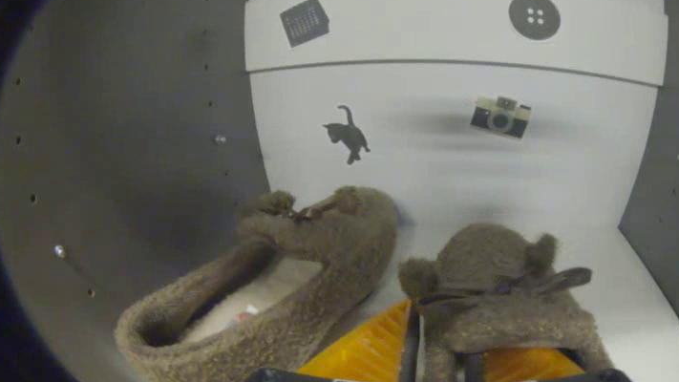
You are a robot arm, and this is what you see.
Input: How much is the distance from the spot at [510, 37] to the spot at [299, 5] in centimetres? Round it. Reply in plain English.
Output: The distance of the spot at [510, 37] from the spot at [299, 5] is about 16 cm.
Input: Which of these is closer to the viewer: the spot at [542, 21] or the spot at [299, 5]? Reply in plain English.
Output: Comparing how far the spot at [542, 21] and the spot at [299, 5] are from the camera, the nearer is the spot at [542, 21].
Input: Give me the depth of the spot at [510, 37]. Measure in centimetres. Round it. Reply in plain English.
Output: The camera sees the spot at [510, 37] at a depth of 16 cm.
Input: Tell me how far into the scene the spot at [281, 0] sits, measured from the camera. Measure in centimetres. Round it. Reply in plain English.
Output: The spot at [281, 0] lies at roughly 20 cm from the camera.
Input: What's the depth of the spot at [589, 60] in this frame in centimetres? Round it. Reply in plain English.
Output: The scene depth at the spot at [589, 60] is 14 cm.
Input: Estimate the camera's range to the spot at [571, 68]. Measure in centimetres. Round it. Reply in plain English.
Output: From the viewpoint of this photo, the spot at [571, 68] is 15 cm away.
